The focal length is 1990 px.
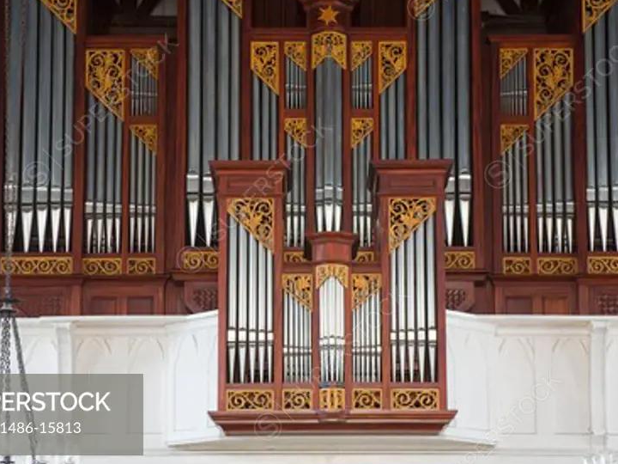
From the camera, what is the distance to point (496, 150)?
64.6ft

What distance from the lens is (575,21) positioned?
1985cm

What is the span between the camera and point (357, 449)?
17324 millimetres

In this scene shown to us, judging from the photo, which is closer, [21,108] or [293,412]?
[293,412]

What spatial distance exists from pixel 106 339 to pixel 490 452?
3543 mm

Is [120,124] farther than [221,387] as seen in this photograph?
Yes

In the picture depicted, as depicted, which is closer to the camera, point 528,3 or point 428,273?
point 428,273

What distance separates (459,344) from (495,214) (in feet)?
8.47

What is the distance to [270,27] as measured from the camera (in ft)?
66.5

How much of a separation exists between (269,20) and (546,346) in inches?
193

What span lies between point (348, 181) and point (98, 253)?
252cm

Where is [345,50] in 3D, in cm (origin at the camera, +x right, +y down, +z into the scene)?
(36, -179, 1953)

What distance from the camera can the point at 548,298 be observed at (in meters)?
19.3

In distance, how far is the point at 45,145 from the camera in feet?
64.1

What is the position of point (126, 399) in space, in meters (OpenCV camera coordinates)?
(-1.61, 1.48, 17.55)

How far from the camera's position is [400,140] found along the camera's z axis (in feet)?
63.8

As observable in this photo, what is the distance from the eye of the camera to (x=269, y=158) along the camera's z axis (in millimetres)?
19407

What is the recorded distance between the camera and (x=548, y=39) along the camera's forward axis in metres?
19.8

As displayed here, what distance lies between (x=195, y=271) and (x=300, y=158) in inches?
60.4

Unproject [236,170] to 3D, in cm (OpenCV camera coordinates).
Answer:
(-62, -52, 1697)

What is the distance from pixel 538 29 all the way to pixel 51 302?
5905 mm
